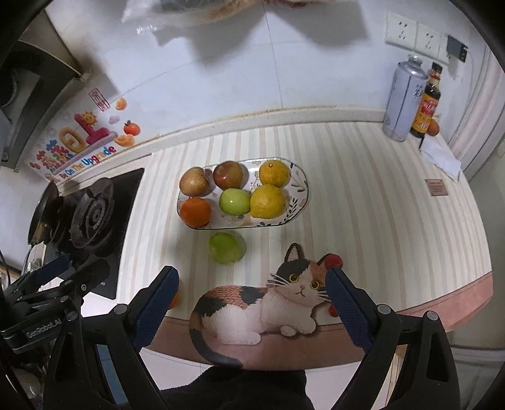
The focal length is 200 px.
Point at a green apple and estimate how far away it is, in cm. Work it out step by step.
Location: (226, 248)
Opposite edges: (227, 232), (227, 265)
Size in pixels = 265 - 232 = 33 px
Physical size: about 5.7 cm
Distance from the camera = focal length * physical size / size in pixels = 200 * 5.7 / 33 = 34.5 cm
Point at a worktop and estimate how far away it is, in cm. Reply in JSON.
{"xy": [363, 196], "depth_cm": 35.9}
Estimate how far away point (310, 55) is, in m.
0.31
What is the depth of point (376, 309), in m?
0.07
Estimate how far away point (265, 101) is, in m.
0.44
